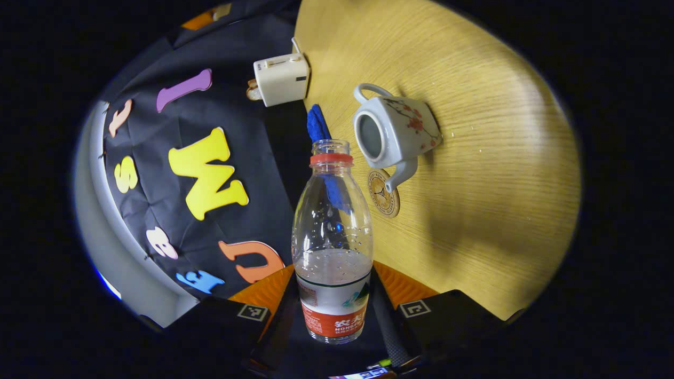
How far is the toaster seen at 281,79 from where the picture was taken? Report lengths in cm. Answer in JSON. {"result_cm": 32.4}
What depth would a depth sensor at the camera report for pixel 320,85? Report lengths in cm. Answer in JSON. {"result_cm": 37.3}
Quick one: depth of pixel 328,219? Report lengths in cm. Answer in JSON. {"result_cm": 9.5}
